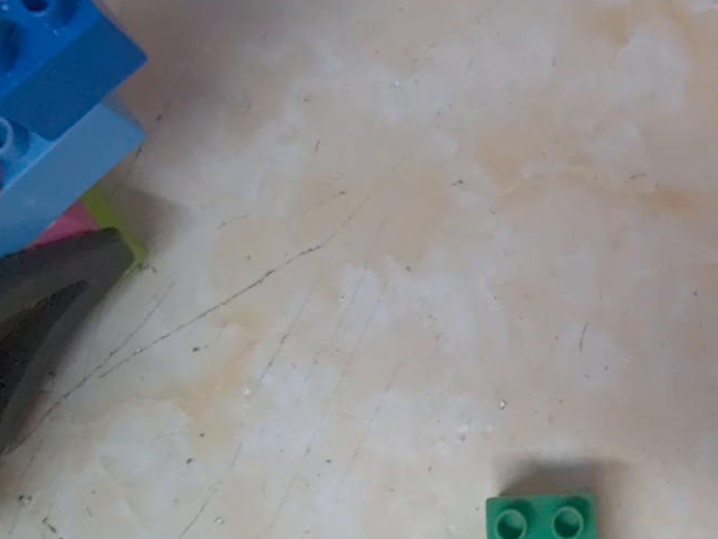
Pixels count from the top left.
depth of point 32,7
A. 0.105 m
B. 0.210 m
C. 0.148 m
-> B
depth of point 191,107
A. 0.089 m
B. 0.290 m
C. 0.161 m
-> B
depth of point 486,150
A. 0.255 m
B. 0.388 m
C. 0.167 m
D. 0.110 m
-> A
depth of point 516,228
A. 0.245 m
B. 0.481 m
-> A
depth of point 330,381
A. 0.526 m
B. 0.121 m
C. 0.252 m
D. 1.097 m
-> C
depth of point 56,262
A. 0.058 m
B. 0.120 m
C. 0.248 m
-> C
